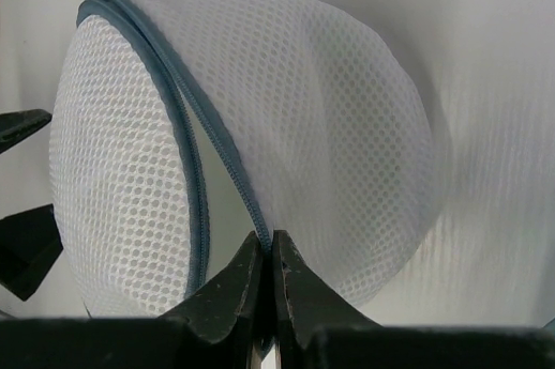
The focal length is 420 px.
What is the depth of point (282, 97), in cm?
14.2
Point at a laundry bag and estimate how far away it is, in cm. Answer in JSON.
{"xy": [309, 112], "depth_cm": 15.1}
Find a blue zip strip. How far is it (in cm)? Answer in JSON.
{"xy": [205, 110], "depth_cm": 12.3}
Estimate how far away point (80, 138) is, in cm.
16.0
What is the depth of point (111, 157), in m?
0.146
